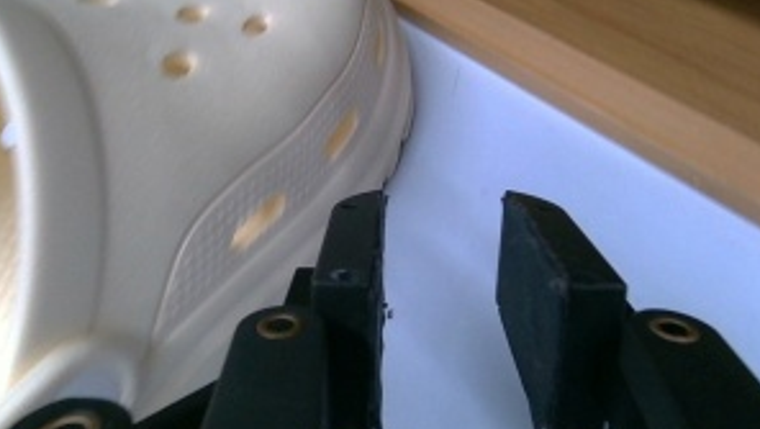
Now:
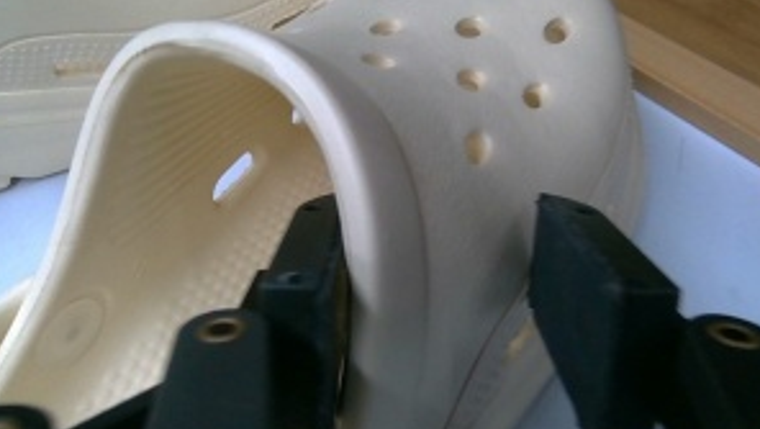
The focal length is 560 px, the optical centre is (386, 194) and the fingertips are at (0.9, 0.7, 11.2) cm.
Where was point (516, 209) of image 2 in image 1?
[217, 112]
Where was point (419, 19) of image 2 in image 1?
out of view
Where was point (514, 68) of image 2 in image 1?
[240, 3]
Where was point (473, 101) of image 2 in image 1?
[185, 30]
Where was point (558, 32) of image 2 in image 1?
out of view
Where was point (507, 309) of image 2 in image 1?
[220, 197]
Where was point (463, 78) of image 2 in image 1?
[185, 13]
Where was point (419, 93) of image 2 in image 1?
[123, 23]
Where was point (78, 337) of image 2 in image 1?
out of view
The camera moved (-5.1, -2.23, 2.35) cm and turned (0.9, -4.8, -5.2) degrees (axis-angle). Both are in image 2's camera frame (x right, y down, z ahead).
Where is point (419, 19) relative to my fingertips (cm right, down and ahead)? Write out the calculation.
Same point in image 1: out of view, so can't triangulate
Depth by eye ≈ 13.5 cm
Right of the camera = (x − centre x) × depth / focal length = (419 − 386) × 13.5 / 560 = 0.8 cm
Down from the camera = (y − centre y) × depth / focal length = (19 − 194) × 13.5 / 560 = -4.2 cm
Offset = (right, down, depth) − fingertips = (0.8, -4.2, 13.5) − (0.9, 0.7, 11.2) = (-0.1, -4.9, 2.3) cm
Would closing now pinch that exact spot? no
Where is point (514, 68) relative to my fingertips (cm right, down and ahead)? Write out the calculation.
Same point in image 1: (240, 3)
Lens distortion: small
Corrected for the turn = (240, 3) rotated by (-0.9, 4.8, 5.2) degrees = (307, 6)
Parallax in x = 307 − 514 = -207 px
Pixels from centre = 307 − 386 = -79 px
Depth = (focal length × move right − pixels from centre × move ahead) / parallax = (560 × (-5.1) − (-79) × 2.35) / (-207) = (-2856 − (-185.65)) / (-207) = -2670.35 / (-207) = 12.9 cm
Right of the camera = (x − centre x) × depth / focal length = (514 − 386) × 12.9 / 560 = 2.9 cm
Down from the camera = (y − centre y) × depth / focal length = (68 − 194) × 12.9 / 560 = -2.9 cm
Offset = (right, down, depth) − fingertips = (2.9, -2.9, 12.9) − (0.9, 0.7, 11.2) = (2.0, -3.6, 1.7) cm
Would closing now pinch that exact spot? no
